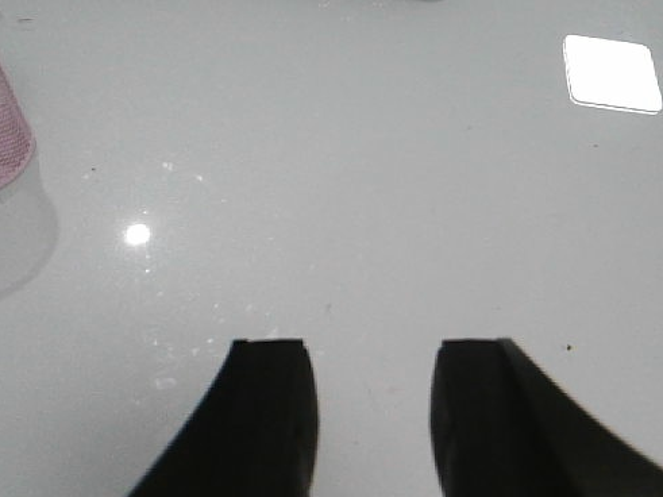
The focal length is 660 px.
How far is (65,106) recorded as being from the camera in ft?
1.553

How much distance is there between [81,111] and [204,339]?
0.647 ft

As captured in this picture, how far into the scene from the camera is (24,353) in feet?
1.253

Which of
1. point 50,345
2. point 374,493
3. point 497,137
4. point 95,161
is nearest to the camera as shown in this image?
point 374,493

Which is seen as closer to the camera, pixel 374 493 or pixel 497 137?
pixel 374 493

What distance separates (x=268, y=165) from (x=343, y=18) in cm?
16.8

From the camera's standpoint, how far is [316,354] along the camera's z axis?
0.394m

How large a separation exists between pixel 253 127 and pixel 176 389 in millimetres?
195

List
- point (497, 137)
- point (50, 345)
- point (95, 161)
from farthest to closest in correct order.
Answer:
point (497, 137), point (95, 161), point (50, 345)

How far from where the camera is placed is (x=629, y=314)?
1.391ft

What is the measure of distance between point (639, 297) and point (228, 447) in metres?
0.406

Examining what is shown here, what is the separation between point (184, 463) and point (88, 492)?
0.300 meters

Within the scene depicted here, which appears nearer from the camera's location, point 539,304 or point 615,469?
point 615,469

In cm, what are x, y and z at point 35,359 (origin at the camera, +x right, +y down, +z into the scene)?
(-16.3, 6.1, 38.1)

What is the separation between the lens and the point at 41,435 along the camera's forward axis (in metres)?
0.360

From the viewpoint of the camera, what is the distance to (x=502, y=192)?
46.6cm

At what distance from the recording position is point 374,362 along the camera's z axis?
394 mm

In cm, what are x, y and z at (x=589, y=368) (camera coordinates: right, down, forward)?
(15.6, 7.2, 40.3)

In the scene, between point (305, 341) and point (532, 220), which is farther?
point (532, 220)

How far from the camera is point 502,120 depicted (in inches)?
19.76

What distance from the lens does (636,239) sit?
0.454 metres

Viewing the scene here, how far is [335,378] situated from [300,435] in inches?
11.68

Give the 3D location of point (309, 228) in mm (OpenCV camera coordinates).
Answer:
(-14, -13, 437)
